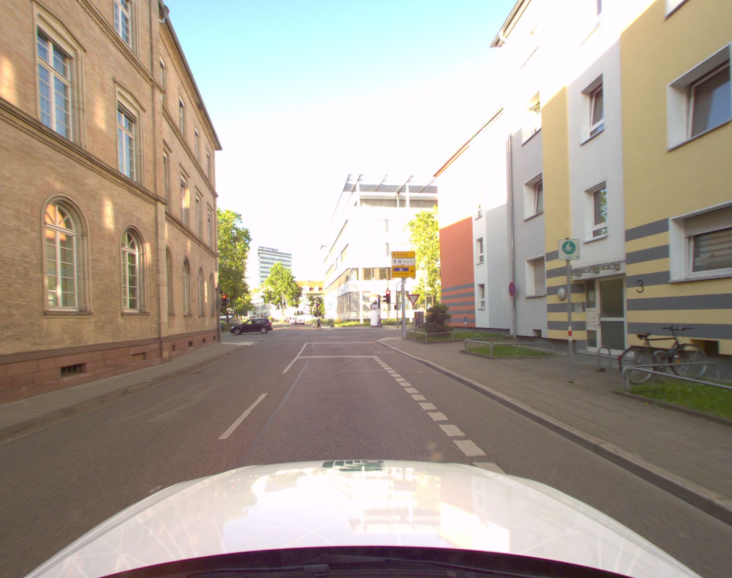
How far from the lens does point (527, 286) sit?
14.2m

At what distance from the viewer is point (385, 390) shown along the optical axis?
7774mm

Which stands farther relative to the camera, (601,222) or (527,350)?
(527,350)

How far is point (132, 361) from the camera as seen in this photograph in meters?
11.3

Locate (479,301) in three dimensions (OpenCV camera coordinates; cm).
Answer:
(699, 83, 2387)

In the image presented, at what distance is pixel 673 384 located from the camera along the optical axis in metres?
6.29

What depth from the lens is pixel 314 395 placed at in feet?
23.7

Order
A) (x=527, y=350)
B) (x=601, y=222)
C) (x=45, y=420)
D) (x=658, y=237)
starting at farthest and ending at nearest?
(x=527, y=350) > (x=601, y=222) > (x=658, y=237) > (x=45, y=420)

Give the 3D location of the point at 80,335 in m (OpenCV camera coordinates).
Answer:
(-7.36, 1.19, 9.24)

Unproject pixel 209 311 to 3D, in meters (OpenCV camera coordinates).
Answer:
(-9.77, 1.40, 22.81)

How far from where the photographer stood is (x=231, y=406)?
255 inches

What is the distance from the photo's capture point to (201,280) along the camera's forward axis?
70.9 ft

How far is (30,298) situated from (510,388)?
10259 mm

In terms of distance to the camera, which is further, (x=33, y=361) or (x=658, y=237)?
(x=658, y=237)

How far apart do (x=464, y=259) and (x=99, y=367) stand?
70.5ft

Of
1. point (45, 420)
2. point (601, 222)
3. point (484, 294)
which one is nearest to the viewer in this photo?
point (45, 420)

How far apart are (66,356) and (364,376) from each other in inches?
286

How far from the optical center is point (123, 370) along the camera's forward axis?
10.7m

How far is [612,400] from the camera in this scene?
19.8 feet

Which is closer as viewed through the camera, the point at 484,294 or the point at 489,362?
the point at 489,362

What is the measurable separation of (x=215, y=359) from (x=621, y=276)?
14.3 meters

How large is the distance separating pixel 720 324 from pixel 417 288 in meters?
42.3

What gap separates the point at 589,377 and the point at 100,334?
12.2m
